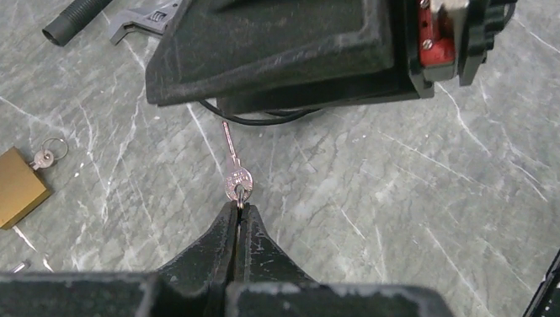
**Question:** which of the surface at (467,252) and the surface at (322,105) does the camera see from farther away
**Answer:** surface at (467,252)

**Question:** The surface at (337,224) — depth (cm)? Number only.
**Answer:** 30.4

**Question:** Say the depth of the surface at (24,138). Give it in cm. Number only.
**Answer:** 35.5

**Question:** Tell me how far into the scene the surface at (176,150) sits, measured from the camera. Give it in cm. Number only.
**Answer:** 34.3

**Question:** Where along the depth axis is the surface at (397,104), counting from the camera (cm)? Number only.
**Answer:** 35.8

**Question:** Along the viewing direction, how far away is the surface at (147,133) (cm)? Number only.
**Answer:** 35.3

